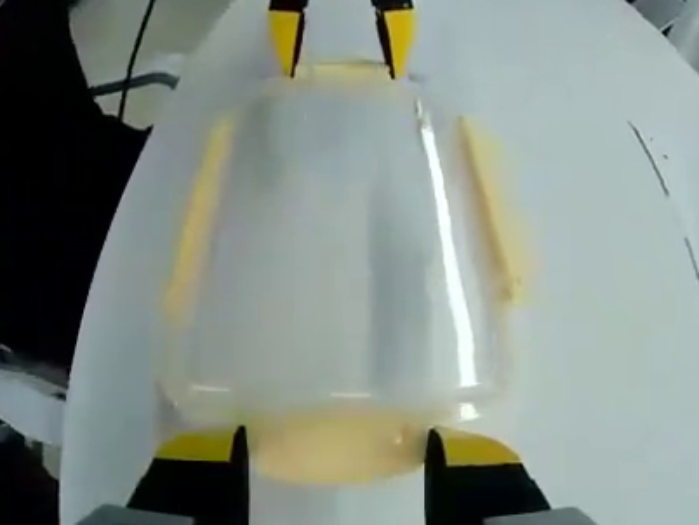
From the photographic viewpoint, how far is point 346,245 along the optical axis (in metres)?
0.257

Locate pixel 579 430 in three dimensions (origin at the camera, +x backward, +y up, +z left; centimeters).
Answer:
(-19.9, -11.5, -16.1)

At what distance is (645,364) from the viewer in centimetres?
22.0

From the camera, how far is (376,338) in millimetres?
227

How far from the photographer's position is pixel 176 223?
0.262 metres

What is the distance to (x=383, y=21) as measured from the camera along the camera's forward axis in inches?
8.02

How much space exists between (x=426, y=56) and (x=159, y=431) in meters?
0.455

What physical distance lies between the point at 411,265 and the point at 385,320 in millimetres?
45

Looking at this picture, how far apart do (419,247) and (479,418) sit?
0.409 ft

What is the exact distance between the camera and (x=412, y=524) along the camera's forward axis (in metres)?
0.173

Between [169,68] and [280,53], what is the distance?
0.420m

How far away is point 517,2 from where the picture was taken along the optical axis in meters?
0.531

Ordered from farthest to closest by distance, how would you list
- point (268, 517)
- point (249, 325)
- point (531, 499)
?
1. point (249, 325)
2. point (268, 517)
3. point (531, 499)

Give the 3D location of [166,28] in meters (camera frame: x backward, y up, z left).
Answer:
(-1.854, 1.573, 1.197)

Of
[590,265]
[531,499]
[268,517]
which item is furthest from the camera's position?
[590,265]

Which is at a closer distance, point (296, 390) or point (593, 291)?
point (296, 390)

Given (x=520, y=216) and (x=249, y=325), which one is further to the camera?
(x=520, y=216)

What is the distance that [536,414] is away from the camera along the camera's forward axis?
205 millimetres

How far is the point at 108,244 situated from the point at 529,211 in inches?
13.71

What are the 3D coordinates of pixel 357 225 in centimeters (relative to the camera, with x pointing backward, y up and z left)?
(-26.5, 2.7, -0.6)

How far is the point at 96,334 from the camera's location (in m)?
0.217

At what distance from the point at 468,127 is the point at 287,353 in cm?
26.4

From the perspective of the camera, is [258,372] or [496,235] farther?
[496,235]
